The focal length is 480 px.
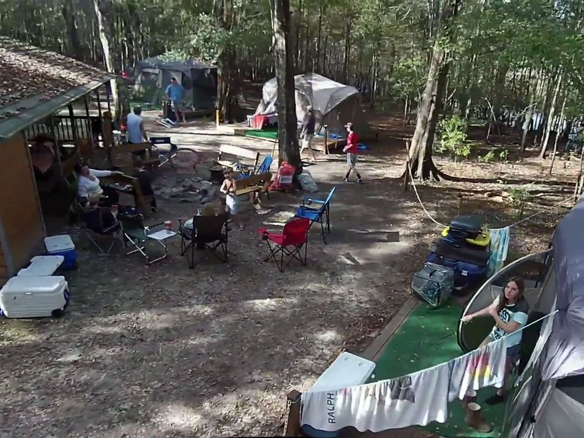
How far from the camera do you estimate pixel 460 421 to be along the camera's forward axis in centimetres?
417

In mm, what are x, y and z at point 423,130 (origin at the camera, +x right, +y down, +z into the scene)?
(3195, -2157, 11695)

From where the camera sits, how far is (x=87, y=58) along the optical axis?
34.4 m

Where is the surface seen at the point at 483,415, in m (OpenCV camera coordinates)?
(1.69, 1.73, 4.24)

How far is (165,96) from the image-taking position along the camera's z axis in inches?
845

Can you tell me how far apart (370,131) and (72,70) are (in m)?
10.4

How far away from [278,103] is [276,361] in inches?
299

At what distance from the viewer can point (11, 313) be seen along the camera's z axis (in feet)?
18.2

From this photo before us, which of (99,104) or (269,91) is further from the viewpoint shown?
(269,91)

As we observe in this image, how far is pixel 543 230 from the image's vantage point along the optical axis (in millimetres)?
8922

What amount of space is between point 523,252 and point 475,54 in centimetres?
439

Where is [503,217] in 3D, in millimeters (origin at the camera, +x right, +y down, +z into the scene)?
(4205, -22, 9547)

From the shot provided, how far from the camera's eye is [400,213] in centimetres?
973

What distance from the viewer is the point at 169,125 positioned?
58.7 feet

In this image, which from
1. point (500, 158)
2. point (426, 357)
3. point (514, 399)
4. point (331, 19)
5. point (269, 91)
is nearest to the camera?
point (514, 399)

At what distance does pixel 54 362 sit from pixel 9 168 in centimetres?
318

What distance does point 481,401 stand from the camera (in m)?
4.41

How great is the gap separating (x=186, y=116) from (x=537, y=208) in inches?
547

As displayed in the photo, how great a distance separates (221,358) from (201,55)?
15160mm

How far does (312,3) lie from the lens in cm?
2261

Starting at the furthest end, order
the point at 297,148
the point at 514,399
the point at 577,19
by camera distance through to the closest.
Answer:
1. the point at 297,148
2. the point at 577,19
3. the point at 514,399

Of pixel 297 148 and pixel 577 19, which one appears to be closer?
pixel 577 19
